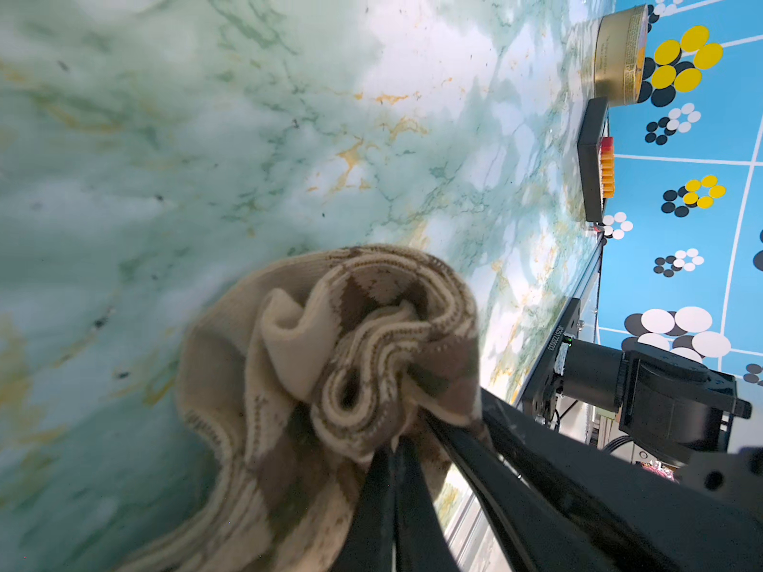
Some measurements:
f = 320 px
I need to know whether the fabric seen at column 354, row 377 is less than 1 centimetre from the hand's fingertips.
No.
